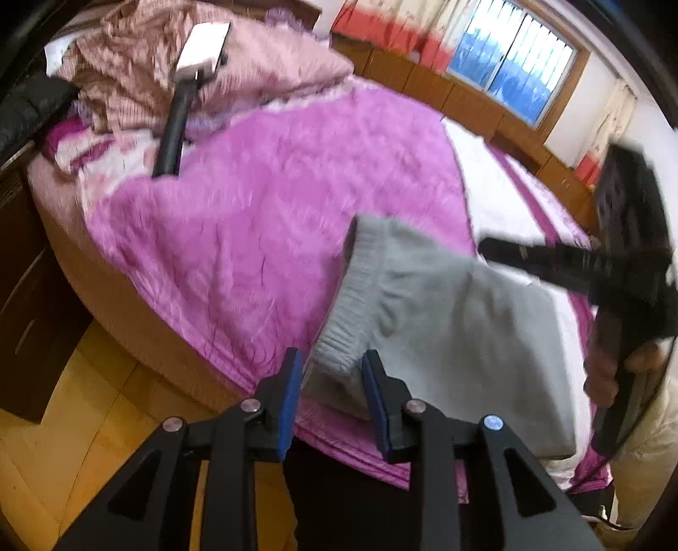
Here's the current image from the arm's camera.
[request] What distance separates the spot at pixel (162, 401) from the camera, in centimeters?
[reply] About 47.5 cm.
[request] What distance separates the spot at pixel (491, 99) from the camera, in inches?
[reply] About 58.8 in.
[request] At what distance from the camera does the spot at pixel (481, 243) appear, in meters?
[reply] About 0.168 m.
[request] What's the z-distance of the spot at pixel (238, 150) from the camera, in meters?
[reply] About 0.271 m.
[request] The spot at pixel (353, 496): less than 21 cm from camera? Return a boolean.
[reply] True
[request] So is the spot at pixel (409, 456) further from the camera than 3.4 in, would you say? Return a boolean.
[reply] False
